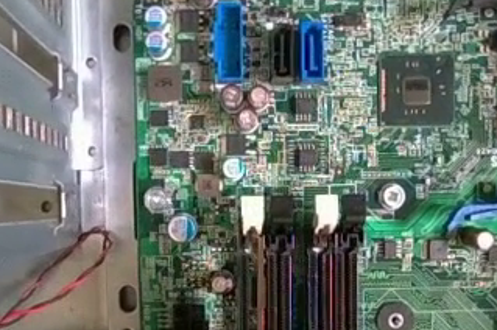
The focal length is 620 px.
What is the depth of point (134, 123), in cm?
19.6
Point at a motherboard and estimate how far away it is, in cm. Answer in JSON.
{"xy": [424, 173], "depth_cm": 19.0}
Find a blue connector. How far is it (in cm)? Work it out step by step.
Pixel: (231, 11)
Opposite edges: (229, 0), (229, 81)
Apparent size = 81 - 0 = 81 px
Physical size ≈ 2.4 cm
Depth = focal length · physical size / apparent size = 620 · 2.4 / 81 = 18.4 cm
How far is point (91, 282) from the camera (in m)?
0.203
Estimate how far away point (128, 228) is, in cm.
20.0
